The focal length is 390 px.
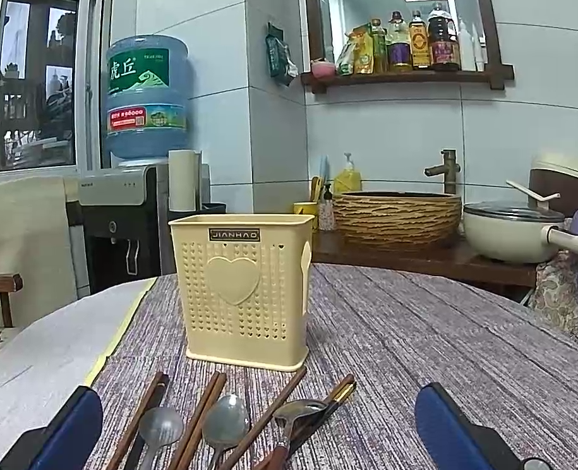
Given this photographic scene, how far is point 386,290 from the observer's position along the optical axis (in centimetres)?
65.3

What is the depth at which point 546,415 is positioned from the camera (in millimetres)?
267

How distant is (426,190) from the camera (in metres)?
1.30

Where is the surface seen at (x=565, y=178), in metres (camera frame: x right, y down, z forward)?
(0.768, -0.177, 0.870)

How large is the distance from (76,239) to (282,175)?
0.71 meters

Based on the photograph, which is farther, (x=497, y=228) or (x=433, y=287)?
(x=497, y=228)

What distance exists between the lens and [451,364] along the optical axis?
38.0 centimetres

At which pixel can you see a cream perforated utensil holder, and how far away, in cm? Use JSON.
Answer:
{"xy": [246, 292], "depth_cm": 38.0}

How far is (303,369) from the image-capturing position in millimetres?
379

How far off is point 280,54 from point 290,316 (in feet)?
3.42

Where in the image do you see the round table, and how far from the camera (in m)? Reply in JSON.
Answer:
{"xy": [414, 374], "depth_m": 0.367}

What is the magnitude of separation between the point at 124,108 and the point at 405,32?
95.5cm

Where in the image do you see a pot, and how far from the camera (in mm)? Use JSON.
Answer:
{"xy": [508, 235], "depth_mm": 792}

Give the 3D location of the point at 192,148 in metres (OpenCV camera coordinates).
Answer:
(-0.307, -0.287, 1.220)

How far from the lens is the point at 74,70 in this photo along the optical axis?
109.9 centimetres

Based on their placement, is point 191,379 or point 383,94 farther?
point 383,94

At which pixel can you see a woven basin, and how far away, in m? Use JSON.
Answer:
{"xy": [398, 216], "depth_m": 0.945}

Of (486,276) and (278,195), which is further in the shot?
(278,195)

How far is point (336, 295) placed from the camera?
638 millimetres

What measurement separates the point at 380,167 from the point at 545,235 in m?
0.71

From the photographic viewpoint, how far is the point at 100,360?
15.45 inches
